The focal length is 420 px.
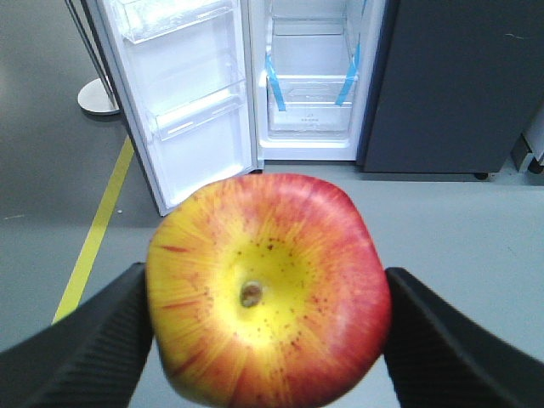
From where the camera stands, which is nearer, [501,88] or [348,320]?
[348,320]

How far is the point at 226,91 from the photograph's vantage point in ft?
3.91

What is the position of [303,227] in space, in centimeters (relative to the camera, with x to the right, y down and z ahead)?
(0.8, 0.9, 10.6)

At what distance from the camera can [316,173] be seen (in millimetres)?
1564

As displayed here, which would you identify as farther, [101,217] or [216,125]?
[101,217]

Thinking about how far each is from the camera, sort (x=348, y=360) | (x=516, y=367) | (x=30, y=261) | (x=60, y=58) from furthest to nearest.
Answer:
(x=60, y=58) > (x=30, y=261) > (x=348, y=360) > (x=516, y=367)

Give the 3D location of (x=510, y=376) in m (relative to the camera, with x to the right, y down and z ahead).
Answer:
(0.038, 0.030, 0.068)

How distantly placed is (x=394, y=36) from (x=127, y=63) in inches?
26.88

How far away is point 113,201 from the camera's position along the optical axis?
1.50m

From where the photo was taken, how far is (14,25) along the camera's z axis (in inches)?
94.33

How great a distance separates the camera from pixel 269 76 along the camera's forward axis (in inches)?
53.20

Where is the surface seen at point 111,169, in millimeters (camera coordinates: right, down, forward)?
(-602, -84, 1601)

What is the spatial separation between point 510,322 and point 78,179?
1.49 m

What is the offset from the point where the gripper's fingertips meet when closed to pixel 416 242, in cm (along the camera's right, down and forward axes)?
(46.3, 13.2, 122.2)

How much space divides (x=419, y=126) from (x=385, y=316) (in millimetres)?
1332

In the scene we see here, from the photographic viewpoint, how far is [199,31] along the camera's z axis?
1027 mm

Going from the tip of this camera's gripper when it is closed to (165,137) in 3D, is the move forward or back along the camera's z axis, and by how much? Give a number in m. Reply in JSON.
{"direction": "forward", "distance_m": 1.026}

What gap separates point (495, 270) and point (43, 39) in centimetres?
239.9

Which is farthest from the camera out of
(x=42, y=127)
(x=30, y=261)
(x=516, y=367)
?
(x=42, y=127)

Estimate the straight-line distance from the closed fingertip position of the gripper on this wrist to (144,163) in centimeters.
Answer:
113.1

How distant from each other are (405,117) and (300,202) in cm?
129.6

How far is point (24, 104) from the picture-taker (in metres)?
1.90

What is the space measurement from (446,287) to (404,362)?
1.25 metres

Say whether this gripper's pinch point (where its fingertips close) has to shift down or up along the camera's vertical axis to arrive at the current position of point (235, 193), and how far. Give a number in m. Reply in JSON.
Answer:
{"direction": "up", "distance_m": 0.030}

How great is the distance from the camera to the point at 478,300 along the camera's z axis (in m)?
1.21

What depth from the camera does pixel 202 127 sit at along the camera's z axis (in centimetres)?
123.4
